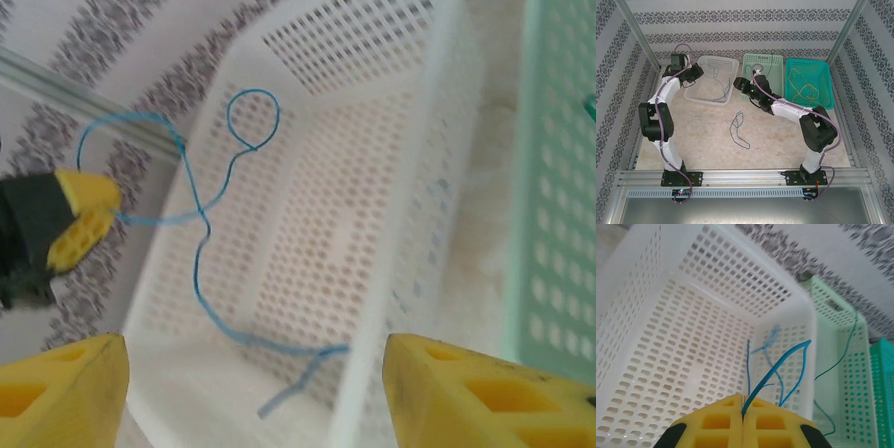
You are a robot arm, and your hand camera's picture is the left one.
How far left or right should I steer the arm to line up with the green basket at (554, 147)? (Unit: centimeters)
Right: 13.2 centimeters.
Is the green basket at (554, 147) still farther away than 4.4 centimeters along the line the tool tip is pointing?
Yes.
